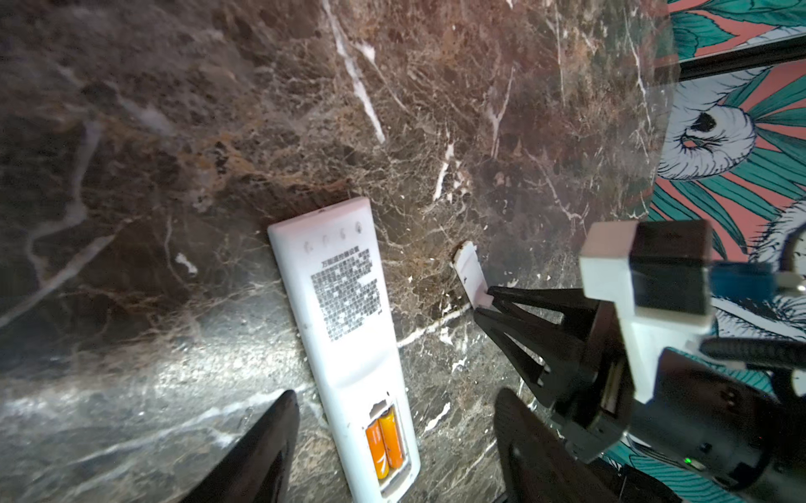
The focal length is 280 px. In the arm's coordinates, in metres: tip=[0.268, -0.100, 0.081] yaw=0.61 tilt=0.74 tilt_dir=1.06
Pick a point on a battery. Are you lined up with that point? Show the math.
Battery: at (373, 432)
Spot straight below the gripper: (319, 340)
Error right in the image ≈ 0.030 m
Error up in the image ≈ -0.065 m
Image right, in the arm's axes = (cos(yaw), sin(yaw)) = (cos(0.61), sin(0.61)) = (0.820, 0.573)
Image up, in the arm's axes = (-sin(yaw), cos(yaw)) = (-0.573, 0.820)
Move = error right × image right + error up × image up = 0.030 × (0.820, 0.573) + (-0.065) × (-0.573, 0.820) = (0.062, -0.036) m
Target = tip + move = (0.268, -0.100) + (0.062, -0.036) = (0.330, -0.136) m
Distance to move = √(0.062² + (-0.036)²) = 0.072 m
Lined up (within 0.02 m)? 0.072 ≥ 0.02, so no
